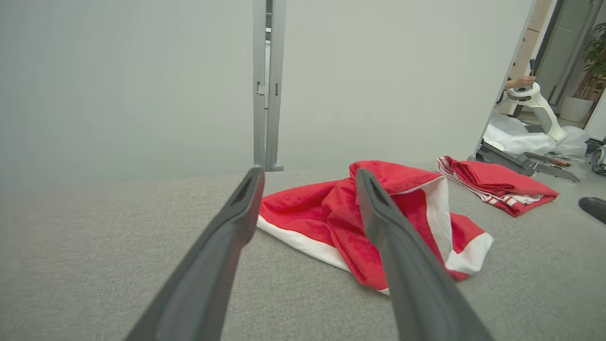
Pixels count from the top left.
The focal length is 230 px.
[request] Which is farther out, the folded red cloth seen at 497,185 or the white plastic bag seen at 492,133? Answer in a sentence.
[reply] The white plastic bag is the more distant one.
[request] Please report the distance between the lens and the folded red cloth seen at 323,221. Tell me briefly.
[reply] 30.0 cm, roughly.
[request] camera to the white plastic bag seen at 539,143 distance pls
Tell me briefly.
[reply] Roughly 175.9 cm.
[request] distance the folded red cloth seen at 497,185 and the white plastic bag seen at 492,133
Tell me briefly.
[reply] Roughly 189.5 cm in a straight line.
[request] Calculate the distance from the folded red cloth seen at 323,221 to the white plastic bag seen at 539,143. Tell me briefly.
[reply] About 238.2 cm.
